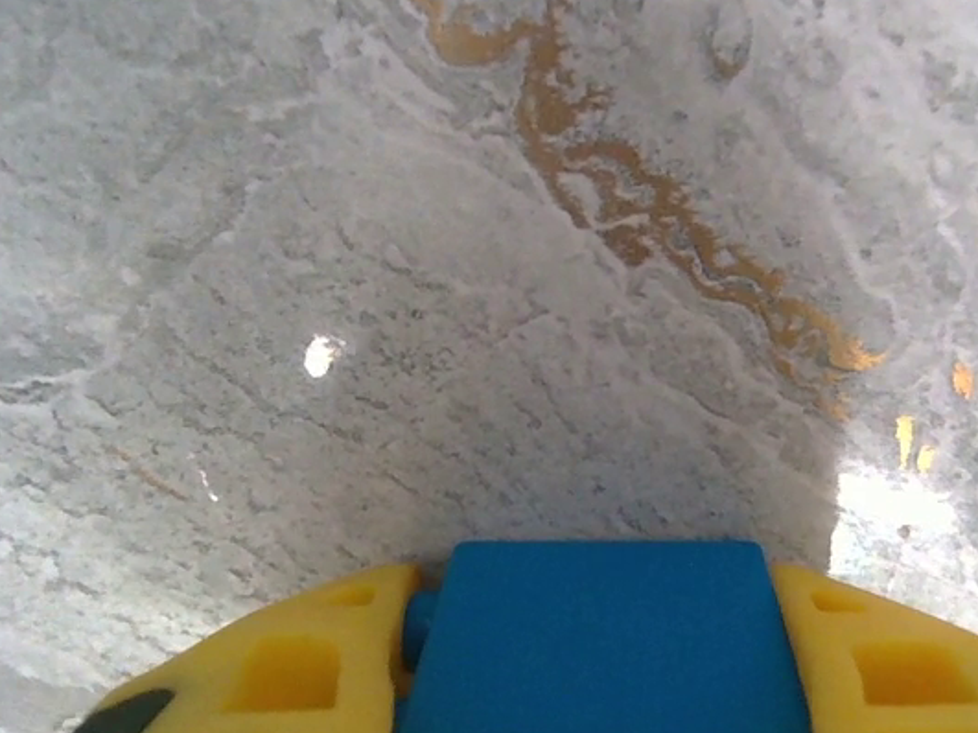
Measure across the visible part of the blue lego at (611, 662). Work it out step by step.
Actual size ≈ 3.7 cm
Opposite edges: (417, 662), (794, 662)
Apparent size = 794 - 417 = 377 px
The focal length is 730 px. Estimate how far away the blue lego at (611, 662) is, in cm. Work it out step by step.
Depth = focal length × actual size / apparent size = 730 × 3.7 / 377 = 7.2 cm
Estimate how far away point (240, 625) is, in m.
0.075
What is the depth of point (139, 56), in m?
0.071
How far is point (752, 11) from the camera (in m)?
0.070
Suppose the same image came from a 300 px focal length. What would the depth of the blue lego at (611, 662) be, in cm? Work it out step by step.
Depth = focal length × actual size / apparent size = 300 × 3.7 / 377 = 2.9 cm
